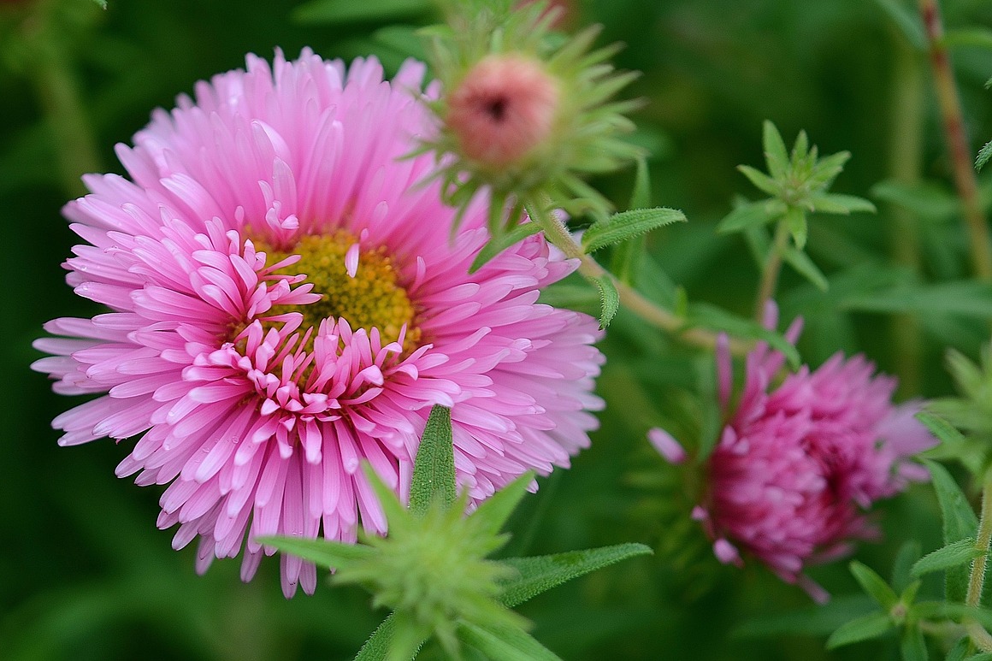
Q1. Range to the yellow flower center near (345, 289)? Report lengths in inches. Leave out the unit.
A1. 4.5

